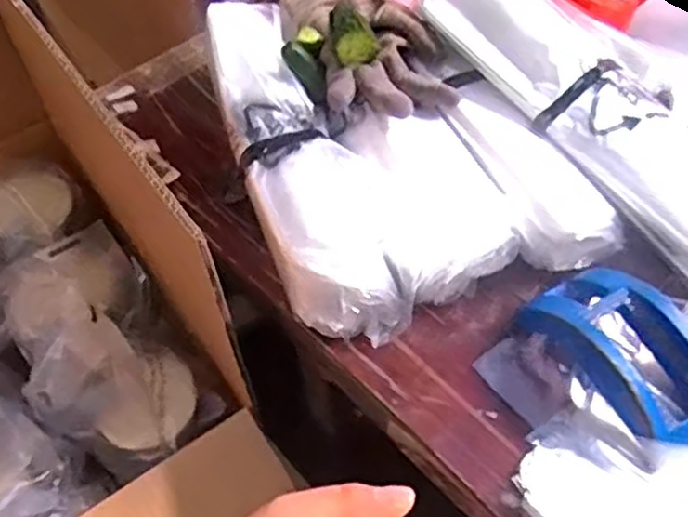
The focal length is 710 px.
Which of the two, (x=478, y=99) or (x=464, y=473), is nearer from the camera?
(x=464, y=473)

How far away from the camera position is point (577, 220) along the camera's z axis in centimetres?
48.2

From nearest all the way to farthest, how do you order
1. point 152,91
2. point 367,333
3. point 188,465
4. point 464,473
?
point 464,473 → point 367,333 → point 188,465 → point 152,91

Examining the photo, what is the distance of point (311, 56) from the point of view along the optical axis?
54.6cm

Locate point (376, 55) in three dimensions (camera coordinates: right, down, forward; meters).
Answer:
(0.024, -0.153, 0.531)

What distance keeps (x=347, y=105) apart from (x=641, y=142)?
221 millimetres

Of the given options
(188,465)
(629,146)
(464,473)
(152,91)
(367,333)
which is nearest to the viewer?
(464,473)

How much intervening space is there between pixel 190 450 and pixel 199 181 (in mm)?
220

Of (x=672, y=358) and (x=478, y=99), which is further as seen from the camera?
(x=478, y=99)

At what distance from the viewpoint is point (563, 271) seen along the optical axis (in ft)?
1.64

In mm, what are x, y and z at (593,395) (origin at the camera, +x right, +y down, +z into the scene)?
(160, 87, 453)

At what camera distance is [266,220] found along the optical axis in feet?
1.58

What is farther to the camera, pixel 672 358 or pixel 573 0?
pixel 573 0

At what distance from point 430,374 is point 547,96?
8.50 inches

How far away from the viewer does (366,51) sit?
53.2 cm

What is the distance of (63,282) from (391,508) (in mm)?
407

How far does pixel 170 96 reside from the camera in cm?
63.7

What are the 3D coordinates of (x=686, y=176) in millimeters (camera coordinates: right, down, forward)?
(254, -61, 523)

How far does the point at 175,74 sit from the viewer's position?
653 mm

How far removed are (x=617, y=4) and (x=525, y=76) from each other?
114 millimetres

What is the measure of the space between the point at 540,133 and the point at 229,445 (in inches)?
13.79

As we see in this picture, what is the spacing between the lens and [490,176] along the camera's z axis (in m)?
0.51

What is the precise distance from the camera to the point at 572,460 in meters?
0.43
